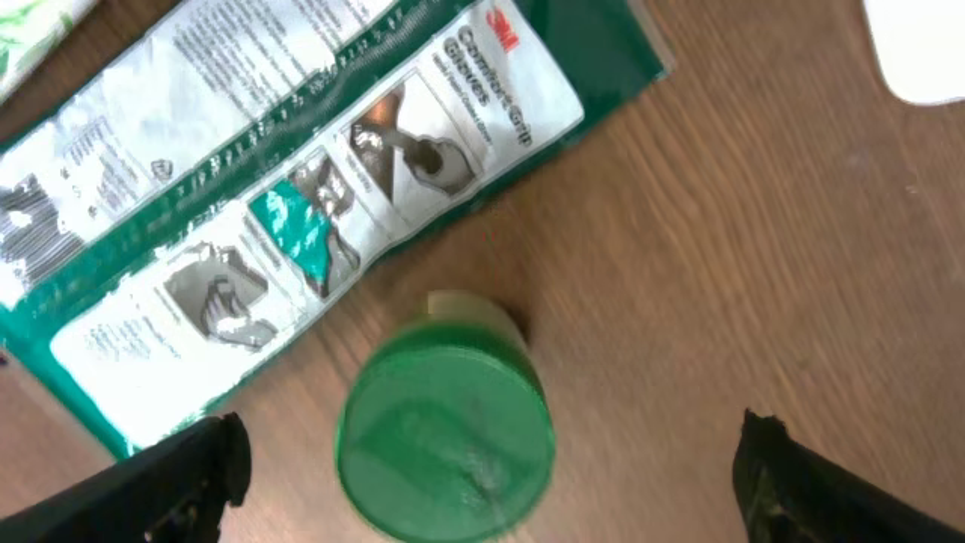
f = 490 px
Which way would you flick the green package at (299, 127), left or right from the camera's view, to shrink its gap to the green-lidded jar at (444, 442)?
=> right
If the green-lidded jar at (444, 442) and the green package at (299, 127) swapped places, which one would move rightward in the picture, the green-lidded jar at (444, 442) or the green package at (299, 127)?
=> the green package
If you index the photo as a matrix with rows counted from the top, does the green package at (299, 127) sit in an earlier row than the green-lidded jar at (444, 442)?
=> yes
